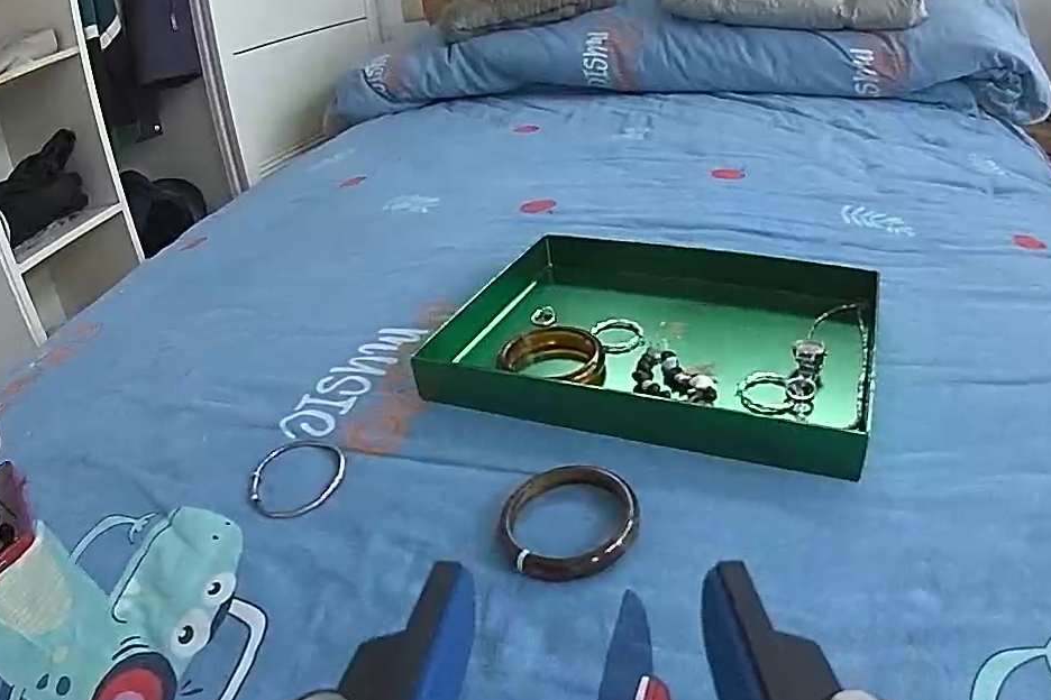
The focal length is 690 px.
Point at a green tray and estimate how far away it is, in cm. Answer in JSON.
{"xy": [645, 424], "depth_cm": 41.4}
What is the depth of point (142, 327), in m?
0.676
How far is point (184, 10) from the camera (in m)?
1.236
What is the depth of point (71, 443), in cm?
50.0
